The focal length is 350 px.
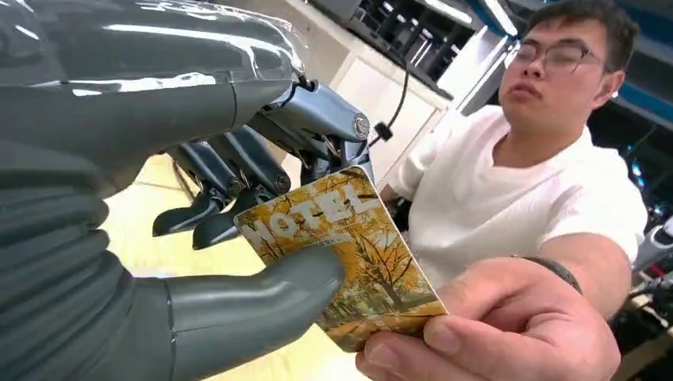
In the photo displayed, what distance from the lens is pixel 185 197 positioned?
1.158 feet

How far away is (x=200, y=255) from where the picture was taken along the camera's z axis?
307mm

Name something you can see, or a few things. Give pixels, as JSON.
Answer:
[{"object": "card", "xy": [341, 254]}]

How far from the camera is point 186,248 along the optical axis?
11.95 inches
